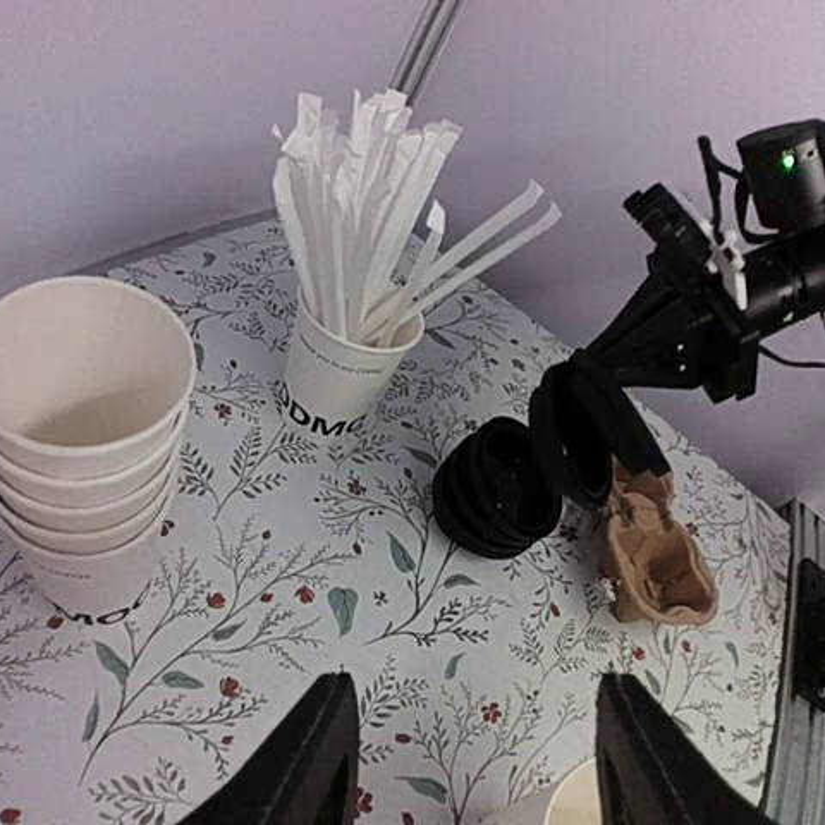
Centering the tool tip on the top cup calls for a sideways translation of 16.8 cm left.
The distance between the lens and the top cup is 20.7 cm.
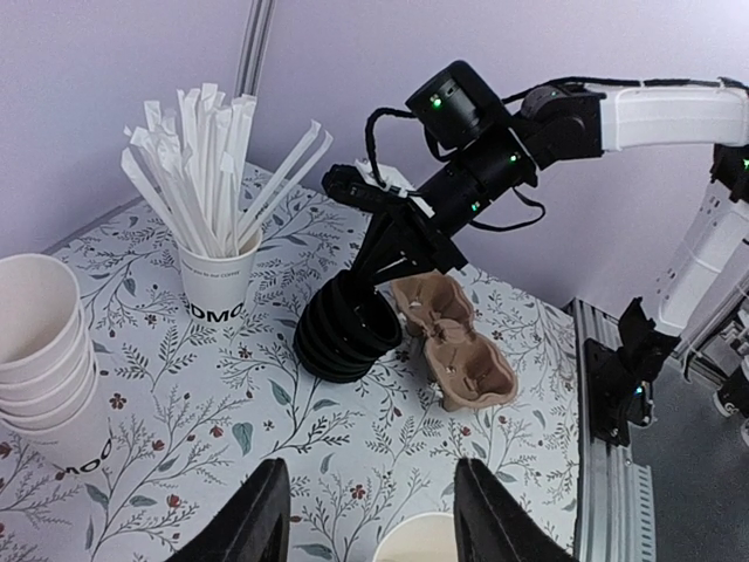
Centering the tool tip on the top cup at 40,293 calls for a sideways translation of 21.6 cm left.
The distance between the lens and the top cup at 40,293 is 19.8 cm.
